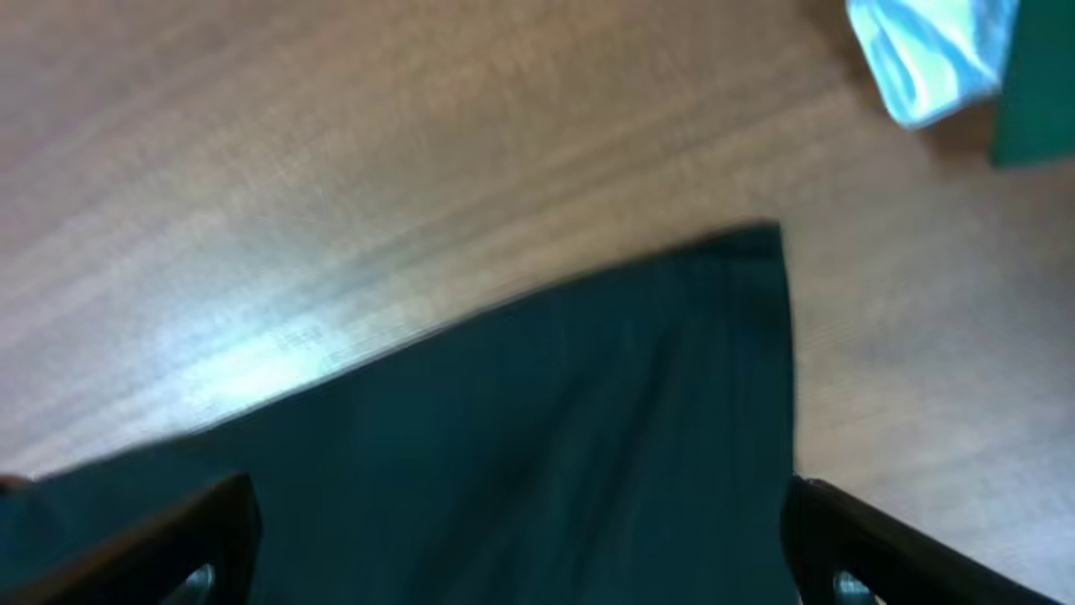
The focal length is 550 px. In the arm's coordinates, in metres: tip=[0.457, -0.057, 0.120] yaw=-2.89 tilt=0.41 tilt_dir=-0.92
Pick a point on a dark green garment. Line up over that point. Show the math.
Dark green garment: pixel (543, 462)
Where the gripper would land: (586, 372)
Gap right in the picture ≈ -0.017 m
Gap up in the picture ≈ -0.039 m
Picture right, in the arm's axes = (cos(yaw), sin(yaw)) = (cos(-2.89), sin(-2.89)) = (-0.969, -0.249)
Picture up, in the arm's axes = (-sin(yaw), cos(yaw)) = (0.249, -0.969)
Move = gap right × picture right + gap up × picture up = -0.017 × (-0.969, -0.249) + (-0.039) × (0.249, -0.969) = (0.007, 0.042) m
Goal = tip + move = (0.457, -0.057) + (0.007, 0.042) = (0.464, -0.015) m
Length of the move = √(0.007² + 0.042²) = 0.043 m
Already lined up (within 0.02 m)? 0.043 ≥ 0.02, so no
